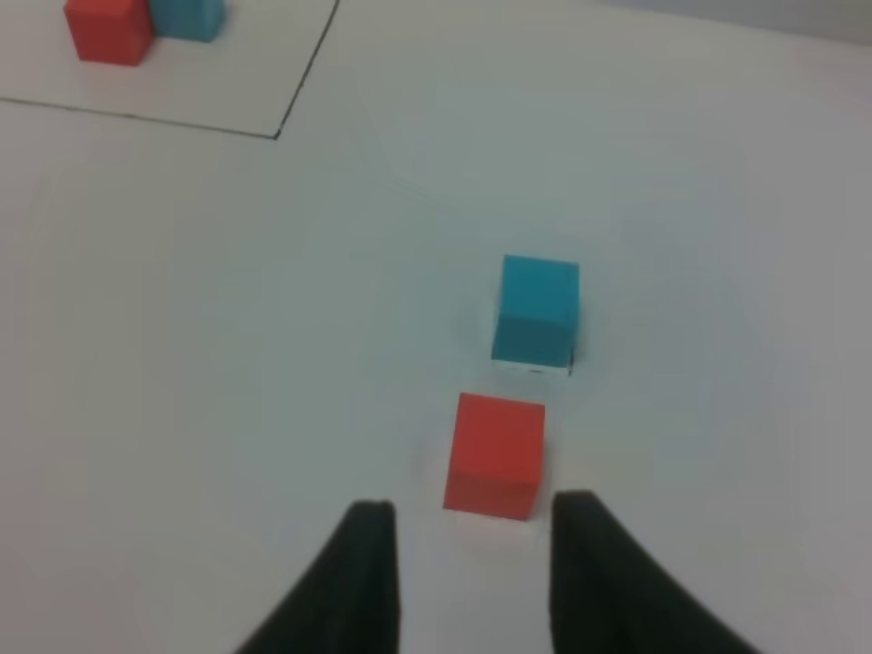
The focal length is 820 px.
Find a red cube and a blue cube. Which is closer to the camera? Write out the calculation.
Red cube: pixel (495, 454), depth ≈ 34.6 cm
Blue cube: pixel (537, 311), depth ≈ 40.1 cm
Compare the depths: 34.6 < 40.1
Closer: red cube
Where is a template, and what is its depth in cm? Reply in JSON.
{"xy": [111, 27], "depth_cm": 52.6}
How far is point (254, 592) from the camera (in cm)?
34.0
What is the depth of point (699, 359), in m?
0.43
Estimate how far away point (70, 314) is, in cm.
42.6
